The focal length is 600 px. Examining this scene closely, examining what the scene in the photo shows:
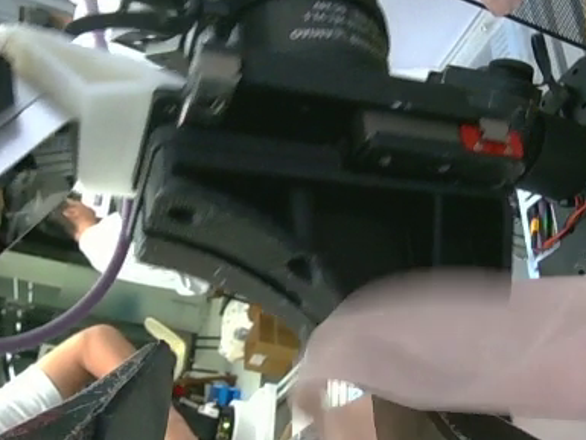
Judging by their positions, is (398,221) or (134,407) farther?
(398,221)

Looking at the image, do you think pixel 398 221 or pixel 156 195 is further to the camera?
pixel 398 221

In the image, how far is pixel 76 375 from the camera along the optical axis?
102.3 centimetres

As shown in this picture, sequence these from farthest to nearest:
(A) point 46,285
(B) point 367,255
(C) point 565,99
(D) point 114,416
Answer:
(A) point 46,285
(C) point 565,99
(B) point 367,255
(D) point 114,416

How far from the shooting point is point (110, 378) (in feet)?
0.378

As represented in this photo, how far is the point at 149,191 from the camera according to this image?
0.475ft

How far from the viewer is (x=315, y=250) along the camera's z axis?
14.6 centimetres

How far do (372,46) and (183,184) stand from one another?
74 mm

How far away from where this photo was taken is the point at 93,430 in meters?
0.088

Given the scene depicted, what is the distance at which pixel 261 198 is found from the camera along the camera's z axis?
0.151m

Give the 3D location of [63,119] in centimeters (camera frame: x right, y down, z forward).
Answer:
(-5.6, -2.4, 14.7)

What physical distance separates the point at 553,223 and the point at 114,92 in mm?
447

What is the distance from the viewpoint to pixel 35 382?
0.999 metres

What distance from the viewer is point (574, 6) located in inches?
21.92

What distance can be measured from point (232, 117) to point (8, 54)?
5.3 centimetres

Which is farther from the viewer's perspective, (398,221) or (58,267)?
(58,267)

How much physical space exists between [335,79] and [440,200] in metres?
0.043

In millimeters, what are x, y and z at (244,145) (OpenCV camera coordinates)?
(-12, -18, 145)

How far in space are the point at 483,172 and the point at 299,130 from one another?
0.051 metres

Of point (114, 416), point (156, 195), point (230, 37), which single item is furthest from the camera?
point (230, 37)

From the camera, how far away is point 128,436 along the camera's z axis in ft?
0.340

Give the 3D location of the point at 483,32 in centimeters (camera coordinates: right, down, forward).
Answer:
(22.4, -21.9, 72.2)

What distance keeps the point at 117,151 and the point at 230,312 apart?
4.008 m
